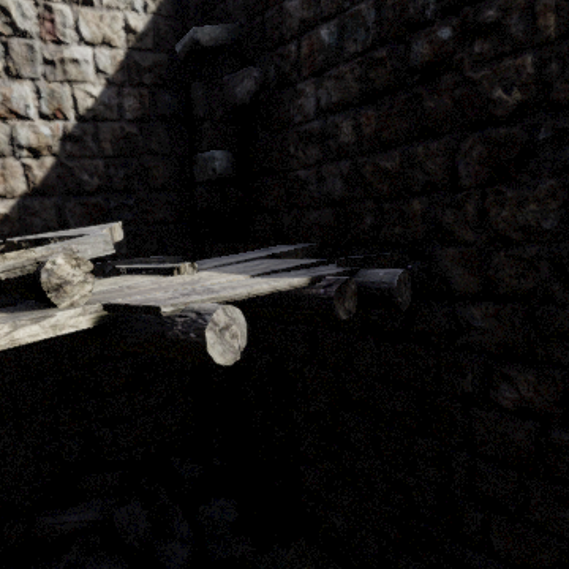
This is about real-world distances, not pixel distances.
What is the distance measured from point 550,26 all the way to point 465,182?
1183 mm

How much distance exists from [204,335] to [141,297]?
669 millimetres

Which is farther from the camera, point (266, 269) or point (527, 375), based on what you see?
point (527, 375)

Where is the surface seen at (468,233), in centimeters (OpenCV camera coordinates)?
(154, -40, 464)

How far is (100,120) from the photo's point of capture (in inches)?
272

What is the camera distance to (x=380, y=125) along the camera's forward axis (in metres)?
5.30

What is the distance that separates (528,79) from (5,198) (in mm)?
5700

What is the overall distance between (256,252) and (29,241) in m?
2.22

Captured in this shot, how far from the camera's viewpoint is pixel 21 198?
20.6ft

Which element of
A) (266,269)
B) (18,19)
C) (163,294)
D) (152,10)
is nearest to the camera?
(163,294)

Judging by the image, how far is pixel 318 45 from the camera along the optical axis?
5884mm

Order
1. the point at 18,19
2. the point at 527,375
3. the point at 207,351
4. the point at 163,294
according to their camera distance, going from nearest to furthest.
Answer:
the point at 207,351
the point at 163,294
the point at 527,375
the point at 18,19

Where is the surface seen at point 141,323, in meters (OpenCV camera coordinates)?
(-0.77, 0.21, 2.58)

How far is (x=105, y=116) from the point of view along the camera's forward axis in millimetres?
6952

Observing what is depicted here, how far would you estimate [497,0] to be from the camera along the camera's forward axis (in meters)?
4.37

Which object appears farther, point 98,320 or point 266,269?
point 266,269

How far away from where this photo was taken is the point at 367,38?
536 cm

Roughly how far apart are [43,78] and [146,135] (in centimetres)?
148

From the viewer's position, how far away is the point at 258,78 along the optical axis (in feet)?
21.5

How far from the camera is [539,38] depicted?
13.6 ft

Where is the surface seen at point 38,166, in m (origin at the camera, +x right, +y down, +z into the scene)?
(-3.22, -1.50, 6.41)

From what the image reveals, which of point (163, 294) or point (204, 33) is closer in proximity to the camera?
point (163, 294)

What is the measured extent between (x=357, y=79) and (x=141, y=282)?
331 cm
